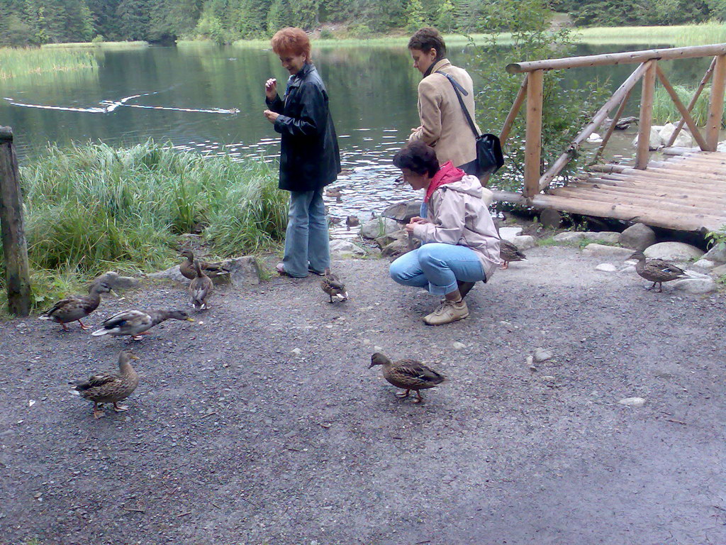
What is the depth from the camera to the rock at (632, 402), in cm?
380.1
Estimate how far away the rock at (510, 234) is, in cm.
769.9
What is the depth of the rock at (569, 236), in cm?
731.6
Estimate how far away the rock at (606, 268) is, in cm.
603.7
